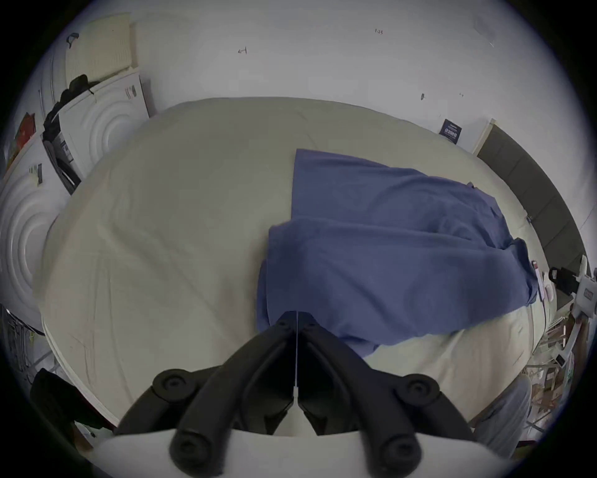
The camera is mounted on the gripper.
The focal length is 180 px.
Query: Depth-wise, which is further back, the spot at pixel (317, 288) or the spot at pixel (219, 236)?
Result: The spot at pixel (219, 236), I'd say.
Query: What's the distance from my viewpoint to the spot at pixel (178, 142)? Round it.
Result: The camera is 34 cm from the spot at pixel (178, 142).
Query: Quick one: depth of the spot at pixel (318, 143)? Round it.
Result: Somewhere near 35 cm.
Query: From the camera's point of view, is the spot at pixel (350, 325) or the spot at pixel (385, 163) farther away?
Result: My answer is the spot at pixel (385, 163).
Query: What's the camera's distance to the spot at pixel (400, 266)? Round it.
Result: 19 cm or so.
